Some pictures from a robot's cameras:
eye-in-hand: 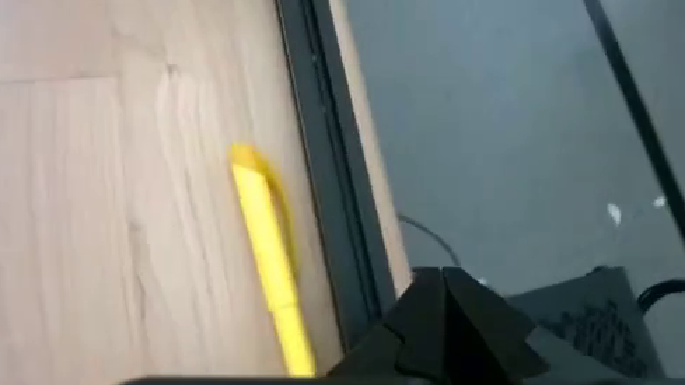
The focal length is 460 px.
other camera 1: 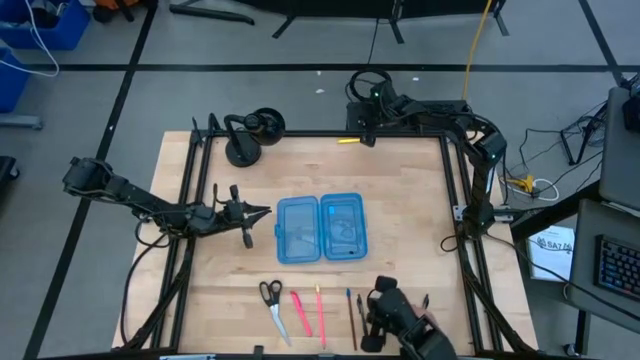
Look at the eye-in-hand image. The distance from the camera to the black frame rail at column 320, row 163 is 17 centimetres.
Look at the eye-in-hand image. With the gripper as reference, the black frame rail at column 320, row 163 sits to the left.
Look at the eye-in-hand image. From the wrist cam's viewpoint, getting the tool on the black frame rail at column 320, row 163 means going up.
